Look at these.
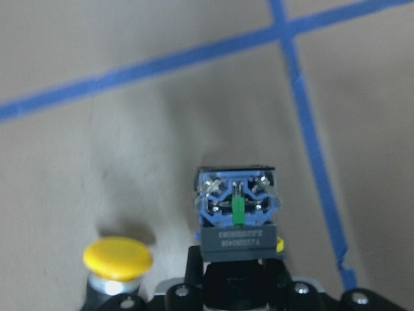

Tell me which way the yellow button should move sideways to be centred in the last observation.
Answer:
right
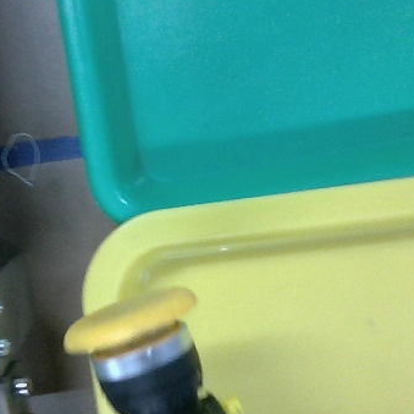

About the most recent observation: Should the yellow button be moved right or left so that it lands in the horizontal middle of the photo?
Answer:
right
